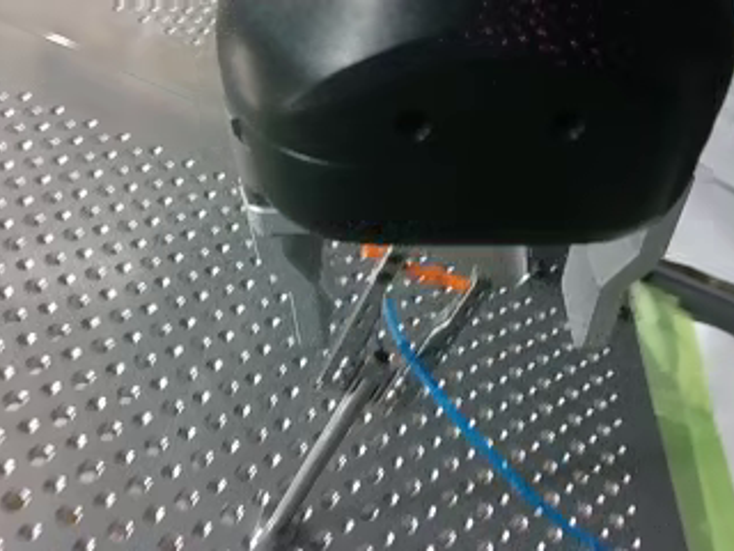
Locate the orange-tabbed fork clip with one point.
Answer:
(427,274)

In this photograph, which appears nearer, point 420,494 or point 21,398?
point 21,398

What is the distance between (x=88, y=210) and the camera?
1.261 ft

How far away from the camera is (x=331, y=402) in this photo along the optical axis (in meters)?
0.35

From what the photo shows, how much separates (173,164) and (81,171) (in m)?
0.05

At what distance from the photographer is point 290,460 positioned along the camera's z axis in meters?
0.32

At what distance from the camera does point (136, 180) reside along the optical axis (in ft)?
1.36

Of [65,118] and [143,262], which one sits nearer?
[143,262]

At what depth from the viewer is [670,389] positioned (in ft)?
1.52

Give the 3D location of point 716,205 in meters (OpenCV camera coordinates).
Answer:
(0.360, -0.072, 0.705)

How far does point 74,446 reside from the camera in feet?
0.97

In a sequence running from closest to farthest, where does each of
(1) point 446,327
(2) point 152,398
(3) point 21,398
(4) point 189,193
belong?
(1) point 446,327 → (3) point 21,398 → (2) point 152,398 → (4) point 189,193

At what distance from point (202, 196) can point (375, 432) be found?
0.587ft

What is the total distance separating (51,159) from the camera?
400mm

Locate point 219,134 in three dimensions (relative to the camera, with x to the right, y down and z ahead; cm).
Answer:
(-9.8, -9.4, 47.3)

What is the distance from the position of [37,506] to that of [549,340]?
30.9cm

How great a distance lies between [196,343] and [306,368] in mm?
57

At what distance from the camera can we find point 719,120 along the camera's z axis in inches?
36.93
